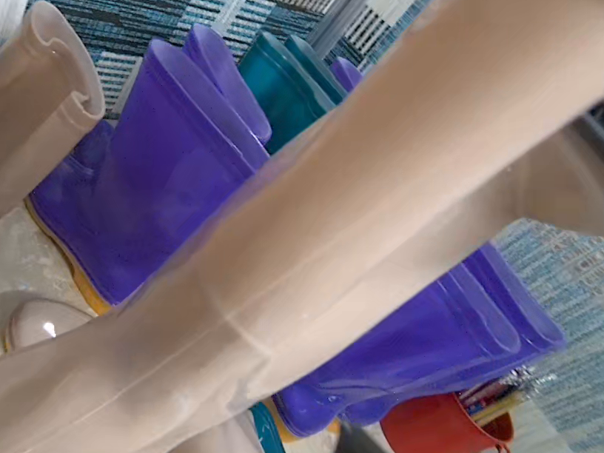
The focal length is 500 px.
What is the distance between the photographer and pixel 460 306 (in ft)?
1.706

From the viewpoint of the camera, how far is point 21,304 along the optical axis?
18.73 inches

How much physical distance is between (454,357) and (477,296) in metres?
0.055

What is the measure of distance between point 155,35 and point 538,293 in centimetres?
64.7

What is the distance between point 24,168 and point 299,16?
2.218ft

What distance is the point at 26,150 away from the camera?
340mm

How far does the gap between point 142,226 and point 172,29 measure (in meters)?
0.380

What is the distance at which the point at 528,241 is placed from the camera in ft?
2.805

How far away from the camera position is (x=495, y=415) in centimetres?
71.5

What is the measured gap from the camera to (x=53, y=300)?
50.2cm

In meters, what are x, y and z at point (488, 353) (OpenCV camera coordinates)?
(0.144, 0.096, 0.510)

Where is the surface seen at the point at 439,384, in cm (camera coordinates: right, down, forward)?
(11.9, 14.0, 57.3)

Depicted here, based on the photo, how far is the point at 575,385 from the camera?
0.847 meters

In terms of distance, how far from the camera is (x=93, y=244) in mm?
528

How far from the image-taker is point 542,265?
2.785 feet

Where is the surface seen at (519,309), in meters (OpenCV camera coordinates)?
(0.183, 0.066, 0.560)
